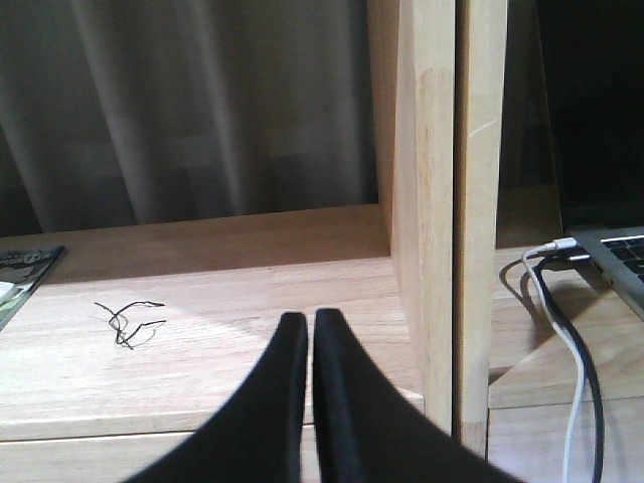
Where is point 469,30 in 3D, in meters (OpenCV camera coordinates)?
(0.071, -0.085, 0.226)

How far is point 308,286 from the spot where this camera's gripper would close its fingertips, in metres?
0.32

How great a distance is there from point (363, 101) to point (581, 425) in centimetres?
40.6

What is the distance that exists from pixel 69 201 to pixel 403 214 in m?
0.50

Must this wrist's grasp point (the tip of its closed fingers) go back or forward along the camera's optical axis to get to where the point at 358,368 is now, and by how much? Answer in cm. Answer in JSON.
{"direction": "back", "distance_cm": 3.1}

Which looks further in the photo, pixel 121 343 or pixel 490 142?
pixel 121 343

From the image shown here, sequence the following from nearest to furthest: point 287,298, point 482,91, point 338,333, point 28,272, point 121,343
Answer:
point 338,333 < point 482,91 < point 121,343 < point 287,298 < point 28,272

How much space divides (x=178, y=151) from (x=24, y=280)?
23.2 cm

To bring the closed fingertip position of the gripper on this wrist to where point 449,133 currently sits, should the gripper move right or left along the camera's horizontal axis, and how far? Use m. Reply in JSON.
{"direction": "right", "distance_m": 0.067}

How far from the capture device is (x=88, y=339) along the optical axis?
40.7cm

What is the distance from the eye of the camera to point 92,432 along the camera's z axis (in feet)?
1.08

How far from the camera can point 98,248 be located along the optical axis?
56.4 cm

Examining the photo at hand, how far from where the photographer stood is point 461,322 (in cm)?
29.5

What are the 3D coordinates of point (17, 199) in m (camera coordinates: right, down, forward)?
(-0.389, -0.028, 0.668)

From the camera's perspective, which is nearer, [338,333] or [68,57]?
[338,333]

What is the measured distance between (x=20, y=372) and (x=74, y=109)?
35.3 centimetres

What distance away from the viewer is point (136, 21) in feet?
1.86

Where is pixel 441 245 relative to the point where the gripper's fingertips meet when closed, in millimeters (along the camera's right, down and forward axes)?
(70, -17, 147)

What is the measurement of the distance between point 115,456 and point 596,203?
1.446 ft

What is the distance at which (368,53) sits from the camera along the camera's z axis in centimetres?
56.6

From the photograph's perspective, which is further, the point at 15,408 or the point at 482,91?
the point at 15,408

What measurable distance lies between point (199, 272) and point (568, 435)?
0.32m

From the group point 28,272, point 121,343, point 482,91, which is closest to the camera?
point 482,91

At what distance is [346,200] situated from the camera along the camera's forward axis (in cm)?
64.6

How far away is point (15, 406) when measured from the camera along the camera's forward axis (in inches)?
13.74

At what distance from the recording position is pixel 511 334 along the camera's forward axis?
35.8cm

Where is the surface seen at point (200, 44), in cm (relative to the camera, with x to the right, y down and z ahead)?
(-12.7, -20.4, 58.2)
